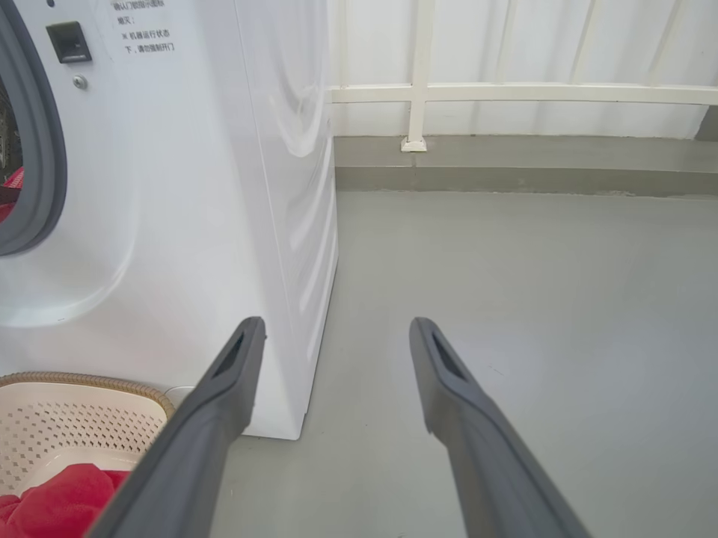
Query: I want to know how far the washing machine @ <184, 186> is from the grey gasket @ <48, 149>.
Result: about 11.3 cm
Query: in the picture how much farther away pixel <491, 213> is than the grey gasket @ <48, 149>
Result: about 74.8 cm
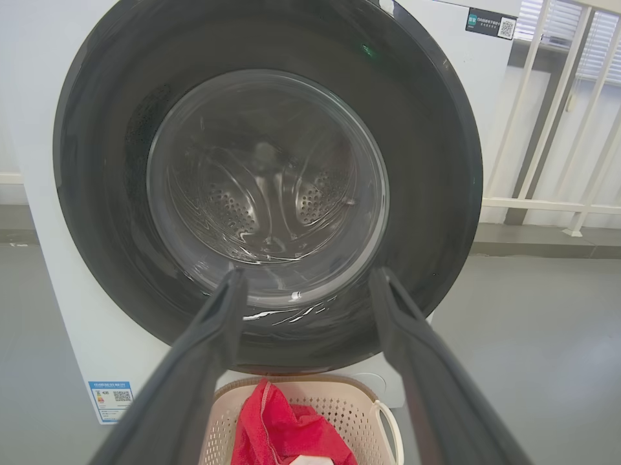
Query: I want to know how far the door @ <425, 162> is from pixel <595, 279>.
Result: about 160.3 cm
Query: in the picture how much farther away pixel <589, 239> is than pixel <294, 404>
Result: about 94.4 cm
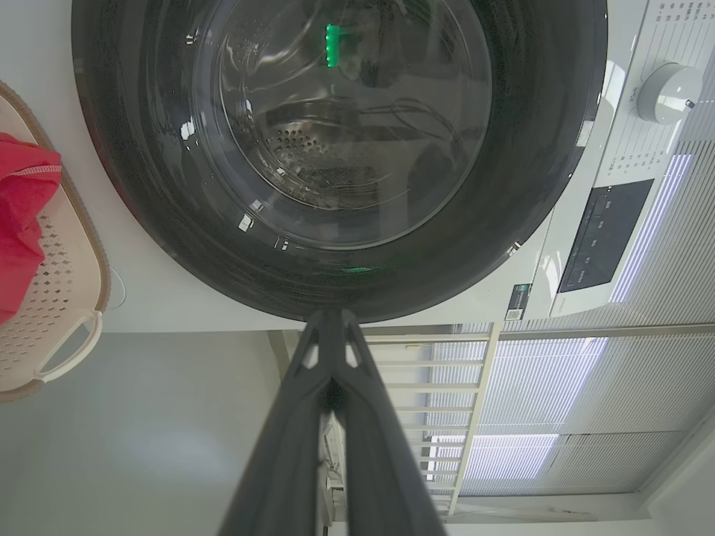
Query: I want to know how far the door @ <547, 149> is from pixel <21, 65>.
Result: about 56.7 cm
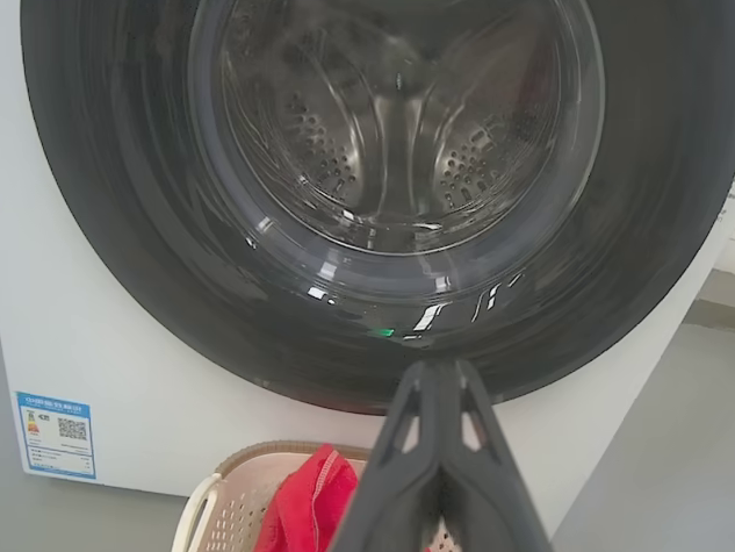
Query: I want to know how far pixel <733, 542> is from pixel <365, 97>.
Result: about 85.2 cm
